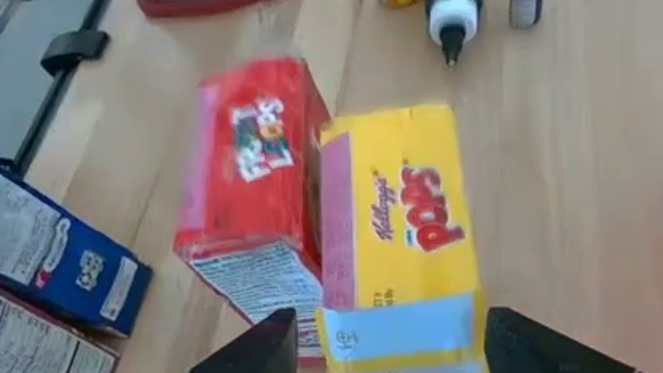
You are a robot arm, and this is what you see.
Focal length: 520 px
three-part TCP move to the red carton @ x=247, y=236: 3.7 cm to the left; 0.5 cm up; 4.2 cm forward
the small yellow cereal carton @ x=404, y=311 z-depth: 11.9 cm
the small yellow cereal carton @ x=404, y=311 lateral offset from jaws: 0.4 cm to the right
